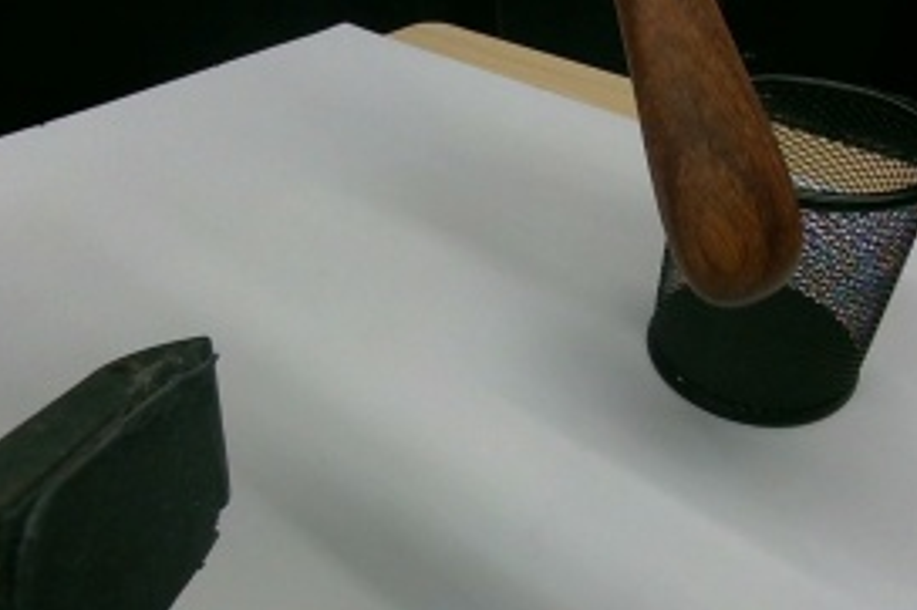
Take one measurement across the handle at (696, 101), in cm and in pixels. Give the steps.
Actual size ~ 2.3 cm
Opposite edges: (640, 117), (750, 86)
Apparent size = sqrt((750 - 640)**2 + (117 - 86)**2) = 114 px
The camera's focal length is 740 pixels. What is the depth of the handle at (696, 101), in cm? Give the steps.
Distance = focal length * actual size / apparent size = 740 * 2.3 / 114 = 14.9 cm
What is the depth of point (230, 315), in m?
0.315
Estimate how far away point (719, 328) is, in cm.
25.2
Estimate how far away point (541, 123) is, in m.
0.458
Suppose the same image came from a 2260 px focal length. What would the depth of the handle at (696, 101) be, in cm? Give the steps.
Distance = focal length * actual size / apparent size = 2260 * 2.3 / 114 = 45.6 cm
